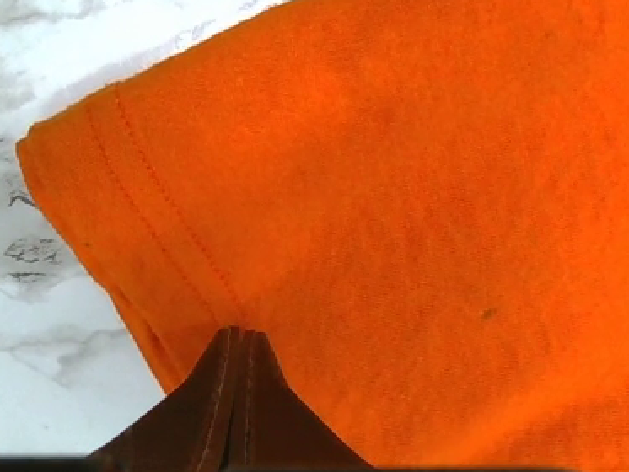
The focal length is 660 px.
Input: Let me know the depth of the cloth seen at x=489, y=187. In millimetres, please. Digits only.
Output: 142
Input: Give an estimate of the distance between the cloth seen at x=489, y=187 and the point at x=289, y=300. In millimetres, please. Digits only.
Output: 50
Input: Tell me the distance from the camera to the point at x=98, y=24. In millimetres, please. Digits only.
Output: 142
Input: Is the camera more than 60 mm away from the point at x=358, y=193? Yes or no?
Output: yes
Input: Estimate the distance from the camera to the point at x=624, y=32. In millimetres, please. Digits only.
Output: 132
